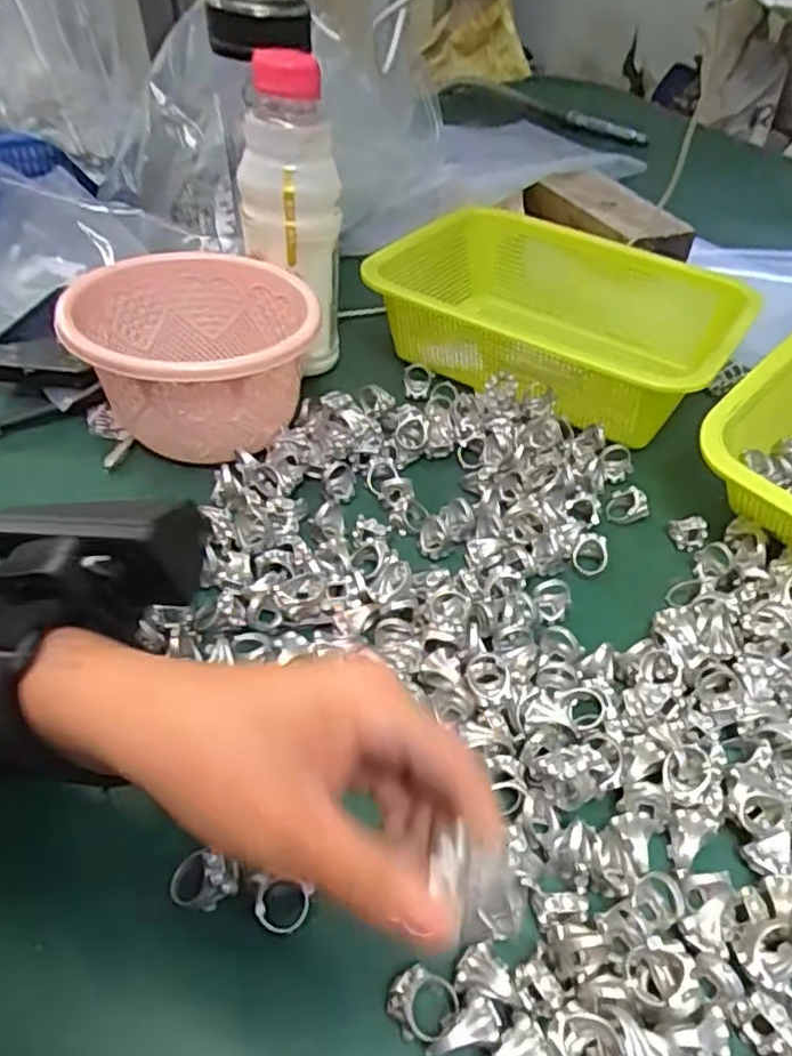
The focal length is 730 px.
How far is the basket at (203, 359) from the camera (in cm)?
45.9
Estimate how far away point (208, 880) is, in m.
0.28
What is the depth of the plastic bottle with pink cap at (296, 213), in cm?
48.9
